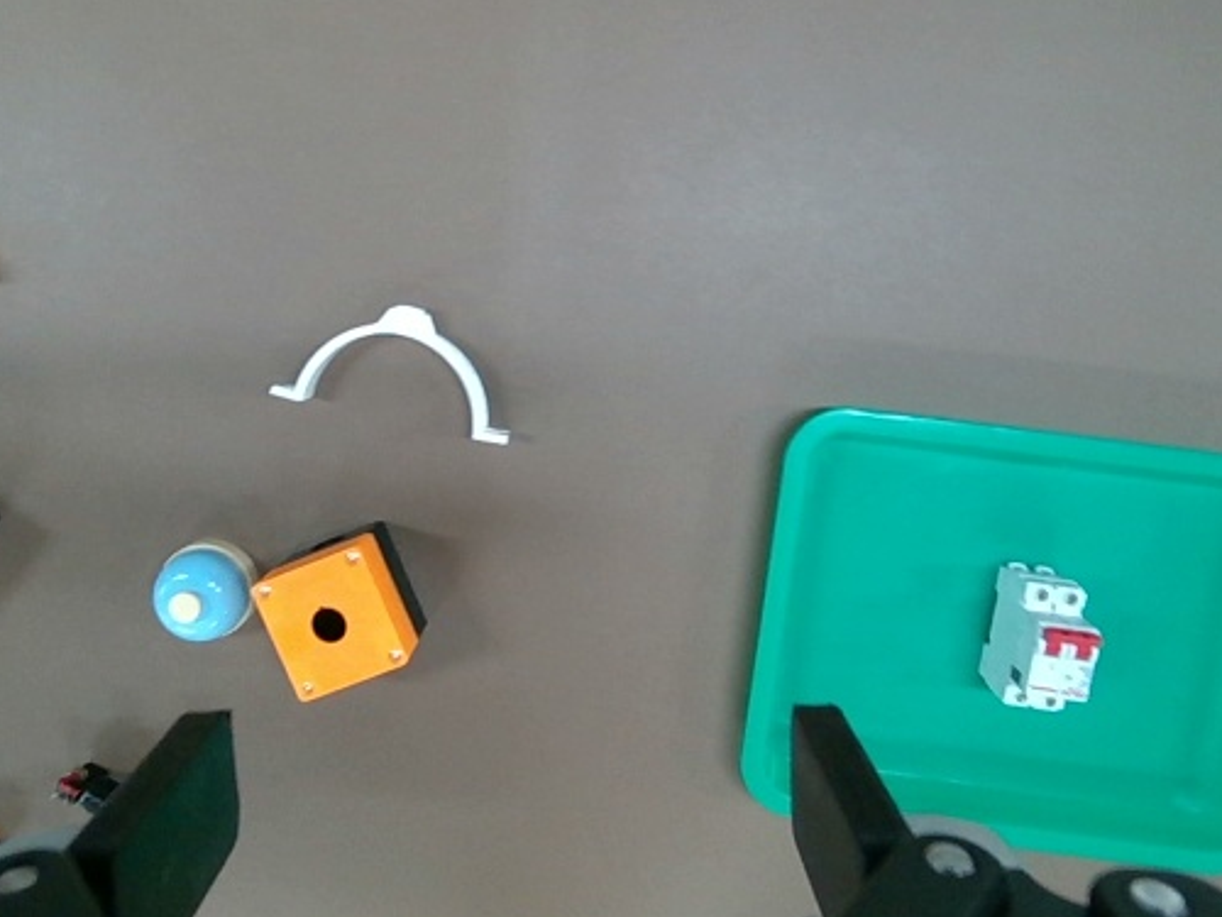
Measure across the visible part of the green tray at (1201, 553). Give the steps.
Physical size: about 26.5 cm
Edges: (1011, 841), (1069, 436)
Size in pixels = sqrt((1069 - 1011)^2 + (841 - 436)^2) = 409 px
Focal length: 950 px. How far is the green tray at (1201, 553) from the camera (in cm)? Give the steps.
Depth = focal length * physical size / size in pixels = 950 * 26.5 / 409 = 61.6 cm
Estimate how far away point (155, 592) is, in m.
0.59
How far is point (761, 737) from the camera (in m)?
0.60
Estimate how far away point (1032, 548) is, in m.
0.60
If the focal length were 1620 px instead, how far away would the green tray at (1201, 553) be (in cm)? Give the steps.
Depth = focal length * physical size / size in pixels = 1620 * 26.5 / 409 = 105.0 cm
